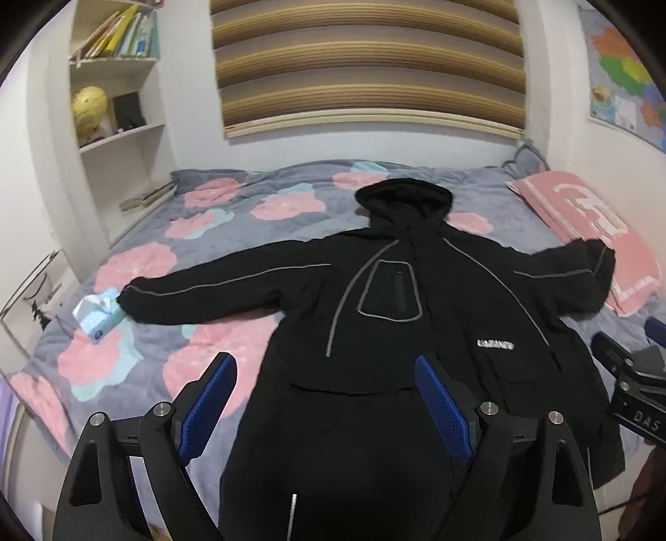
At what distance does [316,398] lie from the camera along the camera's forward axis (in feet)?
0.97

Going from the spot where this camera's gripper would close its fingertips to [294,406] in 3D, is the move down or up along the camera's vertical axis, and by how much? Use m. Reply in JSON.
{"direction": "down", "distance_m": 0.110}

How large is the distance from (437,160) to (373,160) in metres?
0.29

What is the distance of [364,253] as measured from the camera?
21.27 inches

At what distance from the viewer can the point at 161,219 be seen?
2.690 ft

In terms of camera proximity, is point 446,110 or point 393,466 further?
point 446,110

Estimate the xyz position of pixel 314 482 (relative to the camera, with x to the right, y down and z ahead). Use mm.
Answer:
(-14, 200, 205)

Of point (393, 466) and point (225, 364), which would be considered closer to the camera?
point (225, 364)

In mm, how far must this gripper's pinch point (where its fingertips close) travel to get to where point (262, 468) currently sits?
188

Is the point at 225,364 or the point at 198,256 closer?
the point at 225,364

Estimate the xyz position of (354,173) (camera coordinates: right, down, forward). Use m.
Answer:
(0.108, -0.443, 0.954)

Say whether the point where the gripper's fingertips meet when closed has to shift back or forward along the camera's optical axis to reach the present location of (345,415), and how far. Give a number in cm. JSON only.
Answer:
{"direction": "forward", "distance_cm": 14.4}

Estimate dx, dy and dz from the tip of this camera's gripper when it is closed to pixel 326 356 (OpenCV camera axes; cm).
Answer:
(-0.1, 6.4, 21.3)

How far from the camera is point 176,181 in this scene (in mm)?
1023

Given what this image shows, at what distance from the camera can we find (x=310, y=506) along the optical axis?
0.18 m

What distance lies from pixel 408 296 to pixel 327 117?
83.2cm

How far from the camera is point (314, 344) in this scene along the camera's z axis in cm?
36.0

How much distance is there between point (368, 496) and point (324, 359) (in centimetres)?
19.2

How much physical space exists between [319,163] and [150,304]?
34.07 inches

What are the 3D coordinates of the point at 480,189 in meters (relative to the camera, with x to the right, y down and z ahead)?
(0.600, -0.373, 0.832)

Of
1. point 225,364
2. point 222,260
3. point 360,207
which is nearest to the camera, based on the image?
point 225,364

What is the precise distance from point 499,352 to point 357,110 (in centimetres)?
96.9

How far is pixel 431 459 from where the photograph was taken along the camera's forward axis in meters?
0.21

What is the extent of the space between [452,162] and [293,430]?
1.19 m

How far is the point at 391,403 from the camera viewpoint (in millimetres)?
281

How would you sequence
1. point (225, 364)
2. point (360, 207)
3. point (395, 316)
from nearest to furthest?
point (225, 364) → point (395, 316) → point (360, 207)

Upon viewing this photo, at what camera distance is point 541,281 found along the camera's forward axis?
0.40 meters
